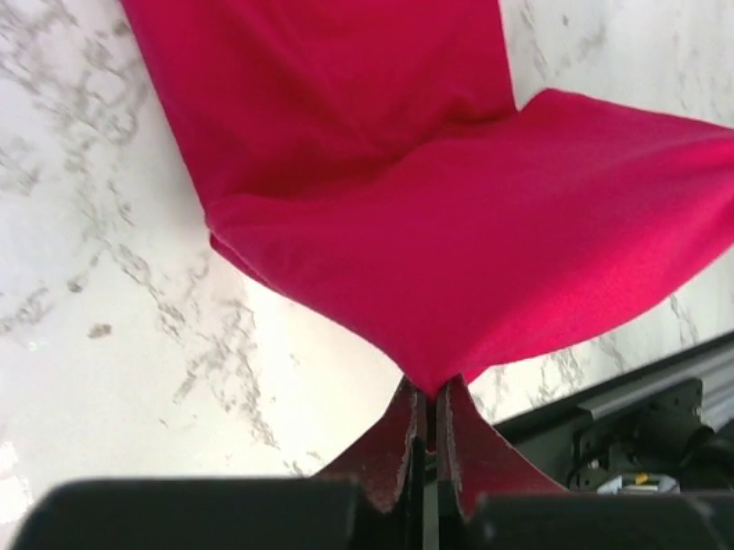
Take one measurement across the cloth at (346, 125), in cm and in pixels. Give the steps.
True size ≈ 27.8 cm
Endpoints: (125, 7), (665, 296)
Size in the image = √((665 - 125)² + (296 - 7)²) = 612 px
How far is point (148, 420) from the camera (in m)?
0.30
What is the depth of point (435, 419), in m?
0.11
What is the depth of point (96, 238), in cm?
27.1
